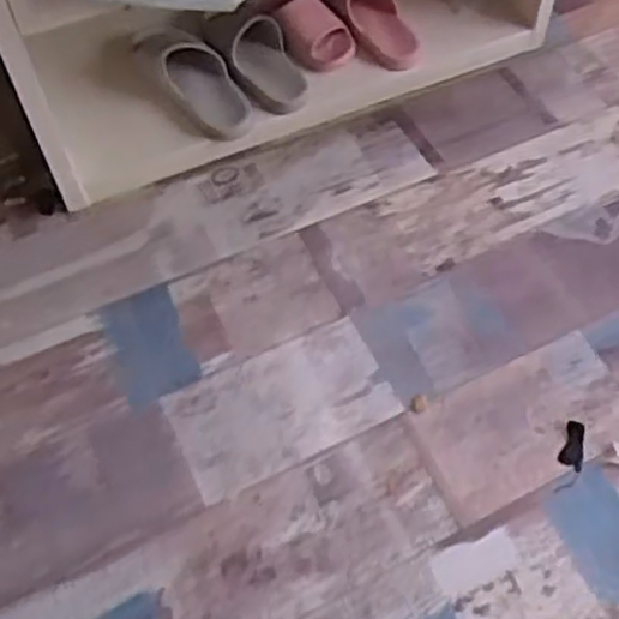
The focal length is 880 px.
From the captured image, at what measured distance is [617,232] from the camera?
1.325 metres

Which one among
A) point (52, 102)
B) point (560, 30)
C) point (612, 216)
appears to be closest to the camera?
point (52, 102)

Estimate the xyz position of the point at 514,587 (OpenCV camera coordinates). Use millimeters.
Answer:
(245, 328, 1075)

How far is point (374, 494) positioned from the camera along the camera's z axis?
1149 mm

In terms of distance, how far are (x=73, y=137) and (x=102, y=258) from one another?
177 mm

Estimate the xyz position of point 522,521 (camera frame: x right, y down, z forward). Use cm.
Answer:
(26.7, 26.3, 112.1)

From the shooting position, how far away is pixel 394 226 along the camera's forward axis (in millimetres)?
1341

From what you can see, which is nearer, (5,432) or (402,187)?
(5,432)

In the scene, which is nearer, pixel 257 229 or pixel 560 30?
pixel 257 229

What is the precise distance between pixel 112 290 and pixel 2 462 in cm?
26.8

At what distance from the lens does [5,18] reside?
102.8 cm

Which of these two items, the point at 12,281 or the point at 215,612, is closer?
the point at 215,612

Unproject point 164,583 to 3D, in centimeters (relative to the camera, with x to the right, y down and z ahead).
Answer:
(-16.6, 31.8, 110.2)

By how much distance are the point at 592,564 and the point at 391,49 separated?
2.777 ft

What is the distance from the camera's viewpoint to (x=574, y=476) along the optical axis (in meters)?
1.146

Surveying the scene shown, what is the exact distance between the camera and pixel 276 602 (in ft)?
3.577

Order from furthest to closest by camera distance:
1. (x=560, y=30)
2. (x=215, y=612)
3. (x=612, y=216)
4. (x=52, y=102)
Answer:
(x=560, y=30) > (x=612, y=216) > (x=52, y=102) > (x=215, y=612)

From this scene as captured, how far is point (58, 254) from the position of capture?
130.5 cm

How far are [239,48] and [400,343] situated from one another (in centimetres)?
53.1

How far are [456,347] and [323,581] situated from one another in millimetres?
355

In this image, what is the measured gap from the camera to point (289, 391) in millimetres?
1225

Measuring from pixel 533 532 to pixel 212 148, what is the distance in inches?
28.39

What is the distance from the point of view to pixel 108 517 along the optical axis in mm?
1130
